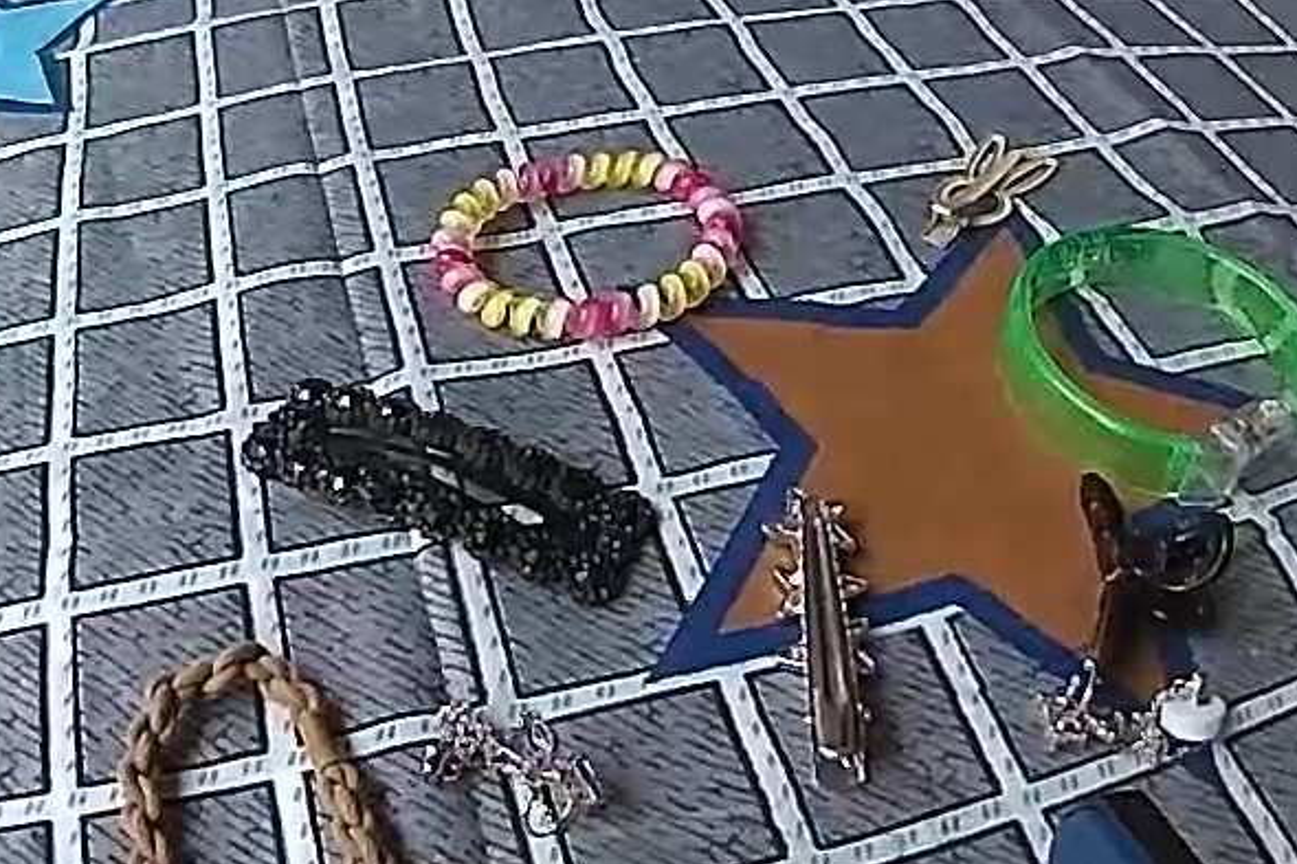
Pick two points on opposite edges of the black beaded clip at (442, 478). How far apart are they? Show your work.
Real size ≈ 8.0 cm
Edges: (274, 413), (641, 555)
Apparent size = √((641 - 274)² + (555 - 413)²) = 394 px
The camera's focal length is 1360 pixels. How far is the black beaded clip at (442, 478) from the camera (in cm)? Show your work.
Distance = focal length · real size / apparent size = 1360 · 8.0 / 394 = 27.6 cm
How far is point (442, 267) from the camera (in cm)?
30.6
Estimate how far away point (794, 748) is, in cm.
21.9
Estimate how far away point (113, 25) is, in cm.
42.1
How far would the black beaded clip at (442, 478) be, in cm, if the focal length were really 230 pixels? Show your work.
Distance = focal length · real size / apparent size = 230 · 8.0 / 394 = 4.7 cm
